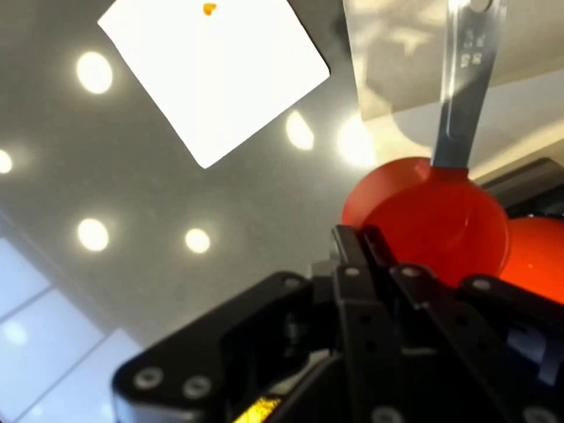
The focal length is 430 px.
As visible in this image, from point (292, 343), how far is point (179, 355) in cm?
4.0

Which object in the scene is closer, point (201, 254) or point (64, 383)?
point (201, 254)

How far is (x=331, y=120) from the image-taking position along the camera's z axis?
1.195 ft

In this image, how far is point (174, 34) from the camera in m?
0.38

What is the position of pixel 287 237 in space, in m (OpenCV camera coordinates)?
(0.005, 0.024, 0.412)

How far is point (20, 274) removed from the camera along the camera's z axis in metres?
0.53

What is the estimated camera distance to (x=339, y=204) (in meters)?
0.39

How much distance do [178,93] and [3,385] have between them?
1.713ft

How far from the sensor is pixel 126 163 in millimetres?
437

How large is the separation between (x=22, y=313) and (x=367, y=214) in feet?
1.81

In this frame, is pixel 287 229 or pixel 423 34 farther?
pixel 287 229

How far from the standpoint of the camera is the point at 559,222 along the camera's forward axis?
264 mm

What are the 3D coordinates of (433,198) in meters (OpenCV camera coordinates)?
(0.057, -0.005, 0.163)

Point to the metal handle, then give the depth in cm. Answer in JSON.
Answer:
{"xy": [464, 97], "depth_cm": 14.3}

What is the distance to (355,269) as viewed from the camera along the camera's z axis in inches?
5.09

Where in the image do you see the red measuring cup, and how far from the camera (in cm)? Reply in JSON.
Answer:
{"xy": [433, 220], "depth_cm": 16.7}

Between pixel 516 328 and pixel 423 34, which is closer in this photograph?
pixel 516 328

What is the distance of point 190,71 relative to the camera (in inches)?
15.10

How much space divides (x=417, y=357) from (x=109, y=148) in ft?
1.34
